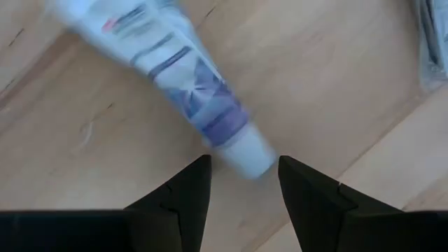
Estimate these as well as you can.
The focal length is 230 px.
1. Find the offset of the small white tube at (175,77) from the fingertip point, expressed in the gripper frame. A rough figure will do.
0.03 meters left, then 0.04 meters up, then 0.01 meters back
